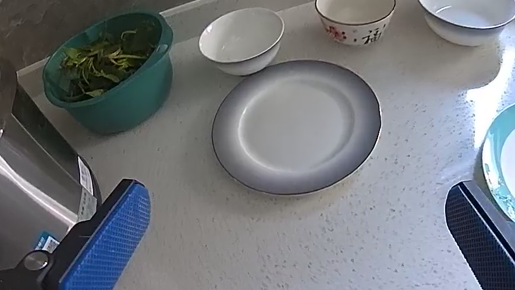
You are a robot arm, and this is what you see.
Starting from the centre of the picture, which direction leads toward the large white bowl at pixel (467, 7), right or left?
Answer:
right
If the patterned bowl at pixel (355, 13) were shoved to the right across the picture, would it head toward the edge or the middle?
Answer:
the edge
